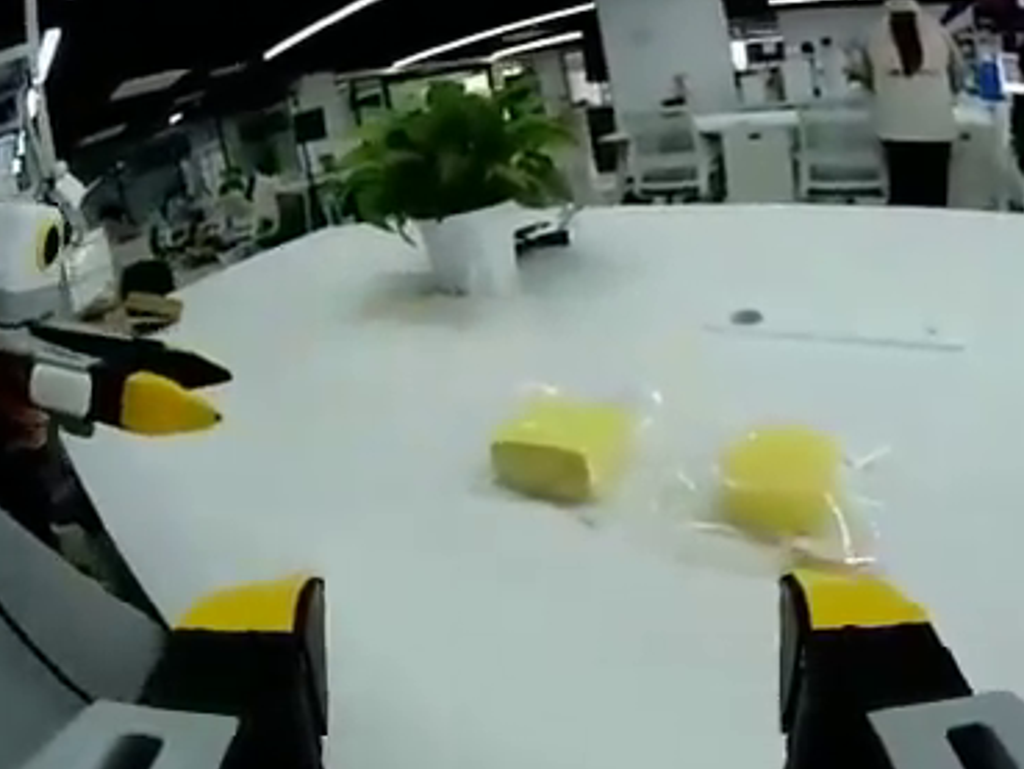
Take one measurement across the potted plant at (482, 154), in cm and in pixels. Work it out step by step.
True size ≈ 28.4 cm
Edges: (419, 231), (534, 92)
Size in pixels = √((534 − 419)² + (231 − 92)²) = 180 px
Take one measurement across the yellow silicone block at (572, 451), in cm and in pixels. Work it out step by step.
True size ≈ 9.8 cm
Edges: (495, 438), (626, 460)
Size in pixels = √((626 − 495)² + (460 − 438)²) = 133 px
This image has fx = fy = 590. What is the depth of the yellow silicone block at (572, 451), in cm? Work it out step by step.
Distance from the camera = focal length × true size / size in pixels = 590 × 9.8 / 133 = 43.5 cm
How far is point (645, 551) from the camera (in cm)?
34.8
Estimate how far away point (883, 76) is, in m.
2.252
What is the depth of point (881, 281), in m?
0.673
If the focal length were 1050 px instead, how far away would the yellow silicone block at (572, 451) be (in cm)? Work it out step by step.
Distance from the camera = focal length × true size / size in pixels = 1050 × 9.8 / 133 = 77.4 cm
